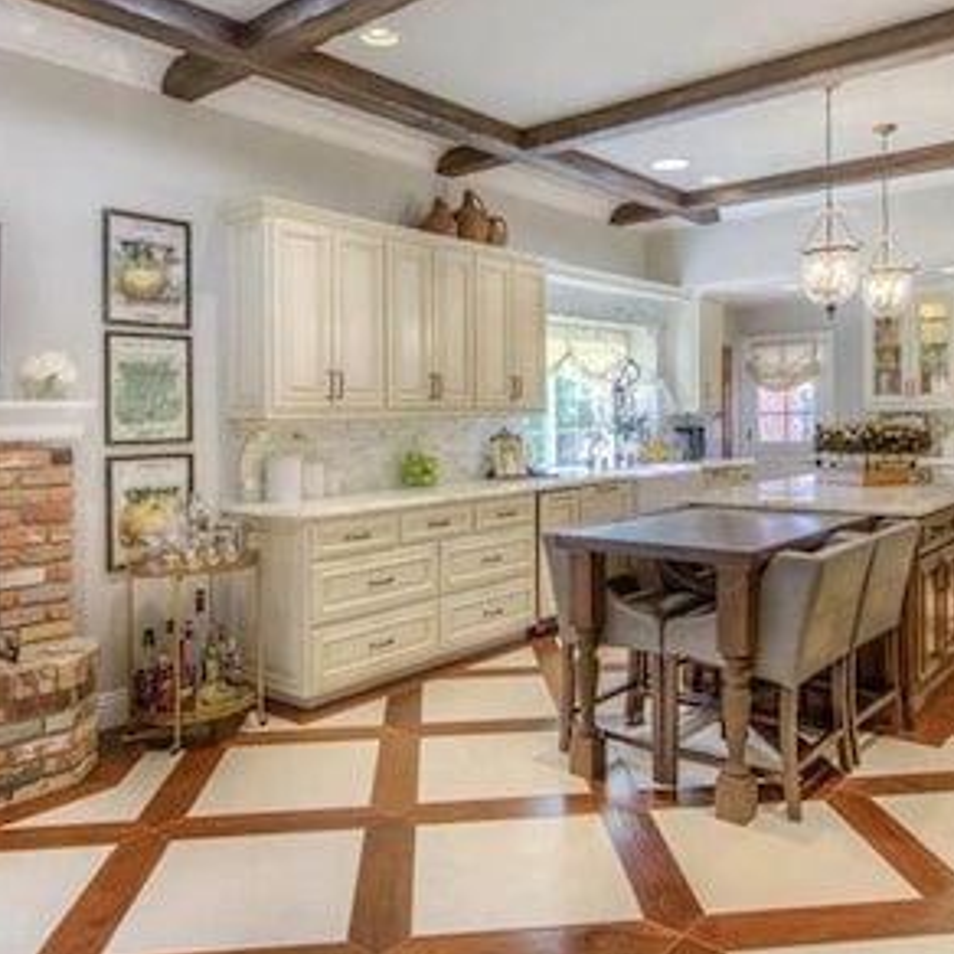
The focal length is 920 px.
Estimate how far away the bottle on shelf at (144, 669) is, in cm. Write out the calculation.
Edges: (149, 625), (145, 714)
True size ≈ 36.9 cm
Size in the image = √((149 − 145)² + (714 − 625)²) = 89 px
Distance = focal length × true size ÷ size in the image = 920 × 36.9 ÷ 89 = 381.4 cm
